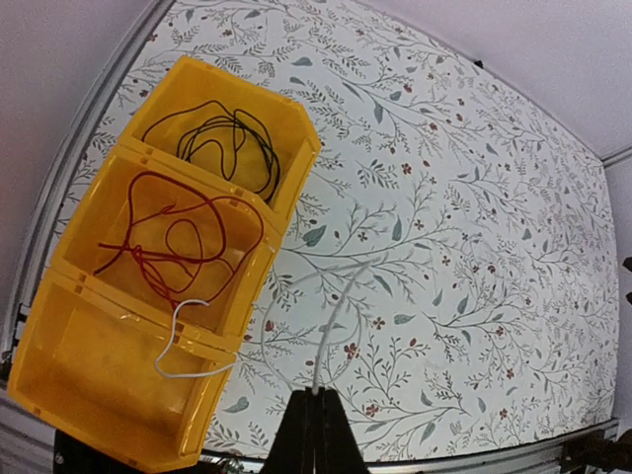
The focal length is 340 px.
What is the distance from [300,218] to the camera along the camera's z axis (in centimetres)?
37.7

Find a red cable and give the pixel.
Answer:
[183,242]

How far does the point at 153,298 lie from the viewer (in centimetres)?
30.3

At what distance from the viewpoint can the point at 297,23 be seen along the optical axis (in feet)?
1.490

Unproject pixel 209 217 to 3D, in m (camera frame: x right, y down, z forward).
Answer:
(-0.103, -0.015, 0.327)

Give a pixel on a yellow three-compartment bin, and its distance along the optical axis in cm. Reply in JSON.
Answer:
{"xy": [94, 360], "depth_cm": 26.8}

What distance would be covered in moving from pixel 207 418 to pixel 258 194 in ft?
0.774

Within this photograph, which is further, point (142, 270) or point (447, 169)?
point (447, 169)

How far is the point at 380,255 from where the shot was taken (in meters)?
0.397

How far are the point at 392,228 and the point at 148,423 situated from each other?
355mm

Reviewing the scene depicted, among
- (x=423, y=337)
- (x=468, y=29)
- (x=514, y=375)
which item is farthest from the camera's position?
(x=468, y=29)

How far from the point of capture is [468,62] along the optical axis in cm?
57.3

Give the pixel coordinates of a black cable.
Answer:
(222, 138)

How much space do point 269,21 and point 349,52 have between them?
0.133 m

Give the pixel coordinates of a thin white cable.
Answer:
(326, 332)

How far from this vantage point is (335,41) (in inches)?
18.39

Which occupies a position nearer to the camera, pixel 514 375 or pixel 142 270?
pixel 142 270

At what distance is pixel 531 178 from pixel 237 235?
21.68 inches

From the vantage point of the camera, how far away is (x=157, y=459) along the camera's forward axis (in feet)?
0.712

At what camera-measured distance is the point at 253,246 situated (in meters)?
0.323

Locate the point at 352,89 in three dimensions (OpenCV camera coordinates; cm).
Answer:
(5.6, -20.4, 45.0)
